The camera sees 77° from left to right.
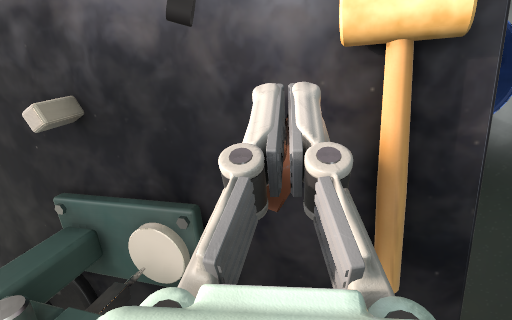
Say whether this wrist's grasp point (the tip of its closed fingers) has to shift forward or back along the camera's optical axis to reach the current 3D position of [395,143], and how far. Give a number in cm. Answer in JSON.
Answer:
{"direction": "forward", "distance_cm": 9.6}

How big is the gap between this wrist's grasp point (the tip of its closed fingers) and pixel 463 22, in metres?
0.136

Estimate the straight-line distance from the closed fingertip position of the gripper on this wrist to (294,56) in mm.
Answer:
141

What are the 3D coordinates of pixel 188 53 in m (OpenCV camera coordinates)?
(-0.060, -0.095, 0.287)

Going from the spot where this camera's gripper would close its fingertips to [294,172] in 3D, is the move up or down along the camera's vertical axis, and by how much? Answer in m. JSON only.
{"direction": "down", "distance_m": 0.019}

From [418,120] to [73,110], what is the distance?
330 millimetres

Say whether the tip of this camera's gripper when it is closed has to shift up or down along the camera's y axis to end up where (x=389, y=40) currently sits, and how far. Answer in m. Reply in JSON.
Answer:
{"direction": "up", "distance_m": 0.063}

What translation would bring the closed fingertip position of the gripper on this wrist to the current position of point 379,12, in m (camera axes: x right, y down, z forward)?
(0.062, -0.075, 0.060)

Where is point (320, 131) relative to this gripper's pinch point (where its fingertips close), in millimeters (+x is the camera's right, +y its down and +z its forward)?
(10, 5, -23)

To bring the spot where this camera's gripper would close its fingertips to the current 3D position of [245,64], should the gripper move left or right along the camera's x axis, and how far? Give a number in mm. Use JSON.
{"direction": "left", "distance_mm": 22}

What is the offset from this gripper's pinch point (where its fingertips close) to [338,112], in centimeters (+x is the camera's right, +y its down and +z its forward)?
(5.4, -2.4, 12.7)

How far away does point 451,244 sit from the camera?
26.9 centimetres

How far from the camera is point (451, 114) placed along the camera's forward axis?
23.5 centimetres

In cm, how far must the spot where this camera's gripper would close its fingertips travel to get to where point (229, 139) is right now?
17.3

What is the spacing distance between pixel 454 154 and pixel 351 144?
0.076 m

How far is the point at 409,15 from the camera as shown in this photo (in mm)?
191

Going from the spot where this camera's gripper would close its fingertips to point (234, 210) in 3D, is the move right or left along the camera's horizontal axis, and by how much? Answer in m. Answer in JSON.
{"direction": "left", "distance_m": 0.019}

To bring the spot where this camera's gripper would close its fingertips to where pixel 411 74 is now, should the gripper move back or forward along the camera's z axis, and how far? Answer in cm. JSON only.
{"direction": "forward", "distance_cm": 8.1}

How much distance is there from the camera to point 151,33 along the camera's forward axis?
292 millimetres

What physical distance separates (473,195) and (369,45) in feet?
0.464
